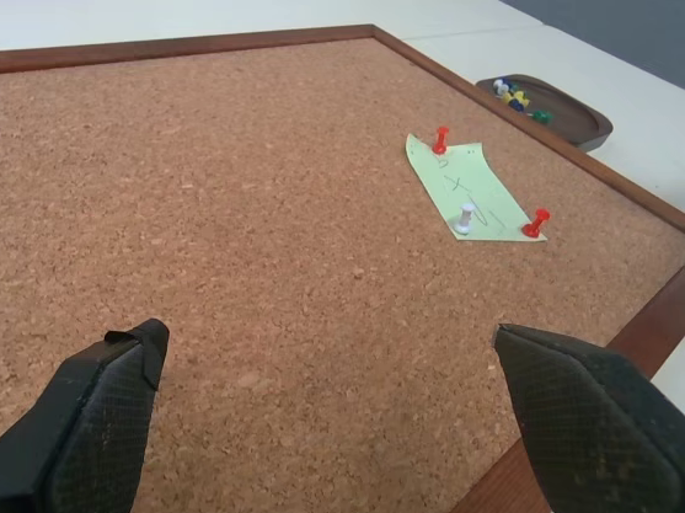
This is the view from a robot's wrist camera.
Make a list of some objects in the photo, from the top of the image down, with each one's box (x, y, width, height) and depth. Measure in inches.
- brown tray: [476, 74, 136, 77]; 13.7 in
- green paper note: [406, 134, 140, 108]; 9.9 in
- white push pin: [454, 203, 22, 32]; 8.5 in
- red push pin: [521, 208, 30, 31]; 8.9 in

